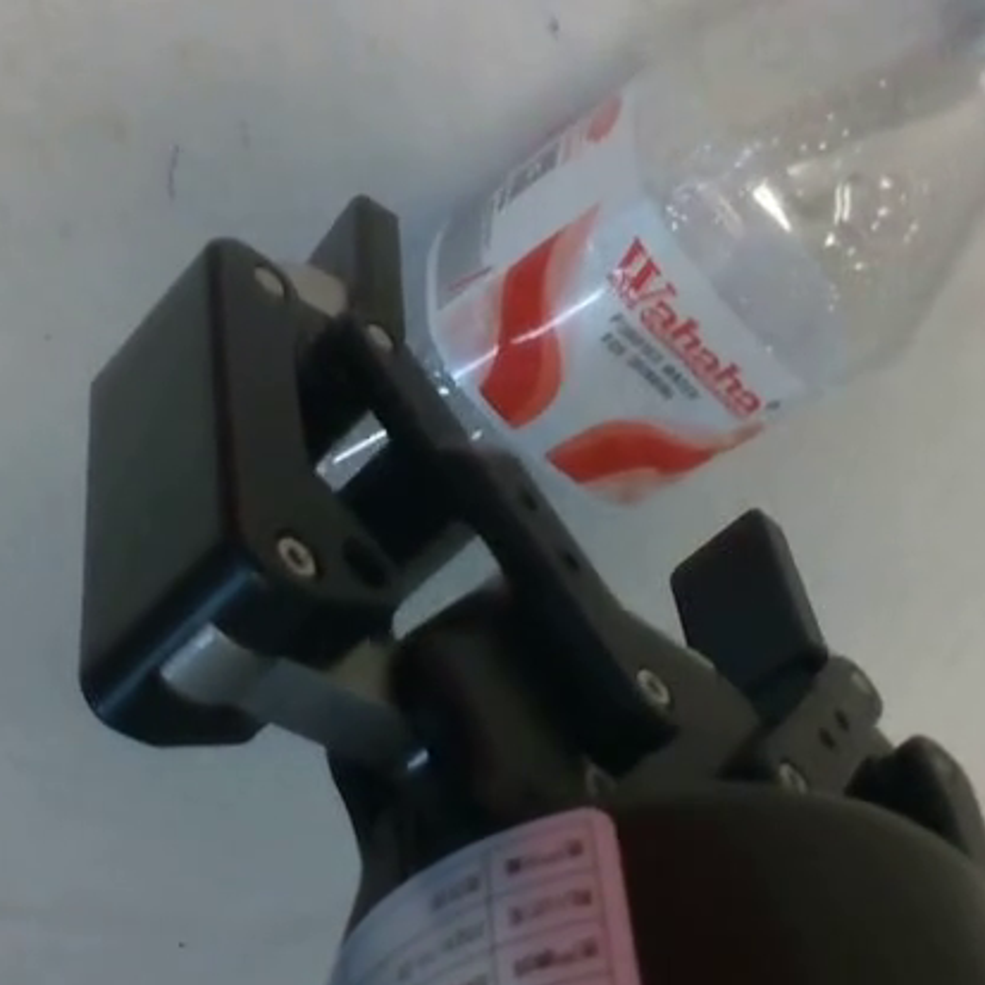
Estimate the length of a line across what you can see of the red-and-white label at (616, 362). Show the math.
Real size ~ 6.4 cm
Opposite edges: (506, 178), (683, 473)
Size in pixels = sqrt((683 - 506)**2 + (473 - 178)**2) = 344 px
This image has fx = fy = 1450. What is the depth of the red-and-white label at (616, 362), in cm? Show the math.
Depth = focal length * real size / size in pixels = 1450 * 6.4 / 344 = 27.0 cm
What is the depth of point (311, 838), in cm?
52.3
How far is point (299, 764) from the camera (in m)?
0.48
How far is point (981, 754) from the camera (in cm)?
45.8
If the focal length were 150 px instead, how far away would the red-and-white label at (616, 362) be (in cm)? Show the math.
Depth = focal length * real size / size in pixels = 150 * 6.4 / 344 = 2.8 cm
